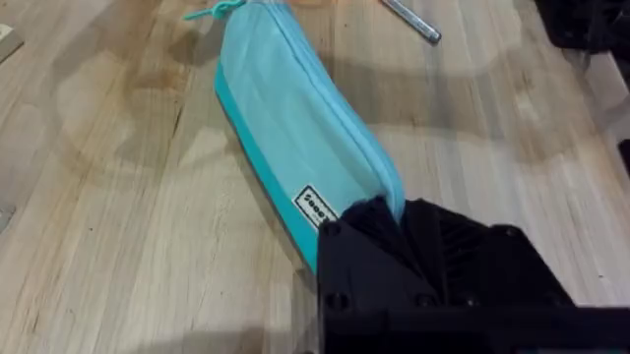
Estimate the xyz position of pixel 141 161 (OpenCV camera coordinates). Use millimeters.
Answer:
(-138, -15, 290)

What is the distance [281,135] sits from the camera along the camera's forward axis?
0.224m

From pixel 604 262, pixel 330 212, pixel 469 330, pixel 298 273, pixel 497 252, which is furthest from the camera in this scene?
pixel 604 262

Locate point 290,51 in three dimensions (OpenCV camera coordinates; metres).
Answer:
(-0.013, -0.078, 0.215)

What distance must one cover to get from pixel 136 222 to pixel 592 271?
35.2cm

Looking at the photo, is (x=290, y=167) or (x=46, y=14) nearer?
(x=290, y=167)

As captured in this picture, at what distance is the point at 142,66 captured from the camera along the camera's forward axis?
1.098 ft

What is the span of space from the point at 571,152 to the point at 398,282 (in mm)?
309

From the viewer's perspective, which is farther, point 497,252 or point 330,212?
point 330,212

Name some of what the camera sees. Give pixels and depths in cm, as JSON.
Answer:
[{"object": "small white label", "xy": [317, 207], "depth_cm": 22.1}]

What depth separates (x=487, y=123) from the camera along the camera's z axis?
0.340m

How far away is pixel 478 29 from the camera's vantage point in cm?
40.1

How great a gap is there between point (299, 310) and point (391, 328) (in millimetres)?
168

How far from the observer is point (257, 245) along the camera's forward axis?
10.48 inches

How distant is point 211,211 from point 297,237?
0.079 m

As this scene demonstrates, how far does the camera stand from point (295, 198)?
0.227m

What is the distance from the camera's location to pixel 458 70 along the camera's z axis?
36.9cm

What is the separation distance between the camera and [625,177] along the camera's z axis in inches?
12.78
